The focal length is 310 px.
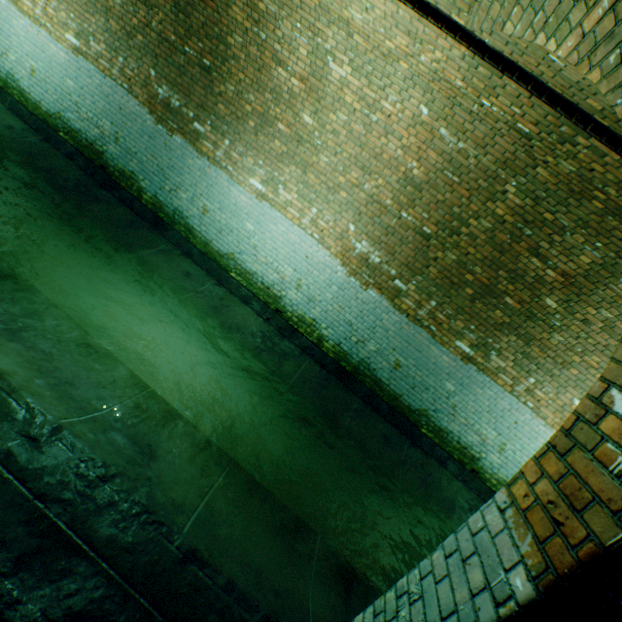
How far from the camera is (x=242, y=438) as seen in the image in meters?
4.04

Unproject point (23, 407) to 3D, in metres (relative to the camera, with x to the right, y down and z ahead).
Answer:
(-2.08, 0.70, 2.26)

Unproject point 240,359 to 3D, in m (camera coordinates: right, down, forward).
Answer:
(-1.20, 0.82, 5.29)

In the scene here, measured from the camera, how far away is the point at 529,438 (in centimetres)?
578

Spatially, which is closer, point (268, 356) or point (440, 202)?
point (440, 202)

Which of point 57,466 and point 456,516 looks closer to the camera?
point 57,466

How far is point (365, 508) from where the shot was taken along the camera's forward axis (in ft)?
14.6

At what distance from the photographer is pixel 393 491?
4988mm

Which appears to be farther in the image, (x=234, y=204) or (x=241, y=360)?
(x=234, y=204)

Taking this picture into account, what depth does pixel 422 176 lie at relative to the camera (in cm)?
486

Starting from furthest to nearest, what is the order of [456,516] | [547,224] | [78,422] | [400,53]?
[456,516], [547,224], [400,53], [78,422]

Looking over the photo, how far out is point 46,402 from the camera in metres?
2.44

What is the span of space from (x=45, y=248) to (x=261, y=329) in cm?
361

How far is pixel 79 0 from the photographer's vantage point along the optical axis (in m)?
6.18

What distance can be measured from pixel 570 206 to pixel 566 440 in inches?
148

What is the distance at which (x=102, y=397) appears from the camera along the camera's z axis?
3.06 metres

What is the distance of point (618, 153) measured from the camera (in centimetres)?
268

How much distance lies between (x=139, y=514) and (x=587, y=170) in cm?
495

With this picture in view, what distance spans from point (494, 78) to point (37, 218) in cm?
662

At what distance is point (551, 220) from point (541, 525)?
427 centimetres

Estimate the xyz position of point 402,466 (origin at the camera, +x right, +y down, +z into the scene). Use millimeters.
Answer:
(1668, 2815, 5648)

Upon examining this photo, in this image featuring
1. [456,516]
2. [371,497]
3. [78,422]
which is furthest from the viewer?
[456,516]

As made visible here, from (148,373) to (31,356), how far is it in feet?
4.05
